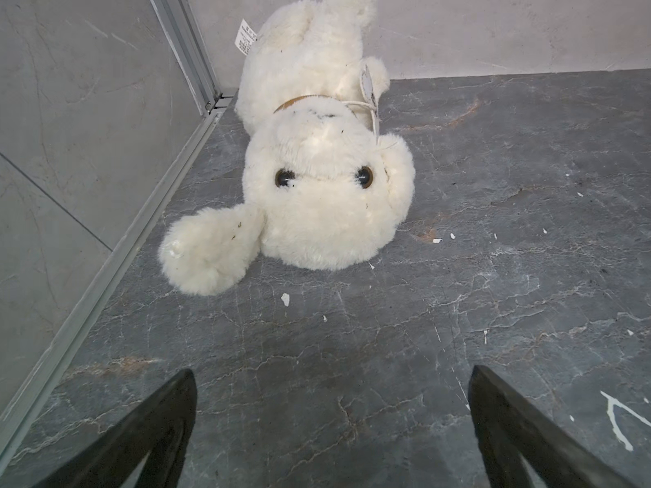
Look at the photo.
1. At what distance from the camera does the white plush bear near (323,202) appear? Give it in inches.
Approximately 6.9 inches.
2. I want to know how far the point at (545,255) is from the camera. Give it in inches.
Approximately 8.1 inches.
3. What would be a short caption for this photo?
White plush toy lying near a gripper
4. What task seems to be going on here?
The open gripper seems to be approaching a soft toy, perhaps to pick it up.
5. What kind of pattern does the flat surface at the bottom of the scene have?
It has a marble-like pattern with thin pale and brownish veins.
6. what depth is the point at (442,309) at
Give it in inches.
Approximately 7.6 inches.
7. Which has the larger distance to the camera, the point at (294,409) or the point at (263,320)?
The point at (263,320).
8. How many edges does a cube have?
A cube has twelve edges.
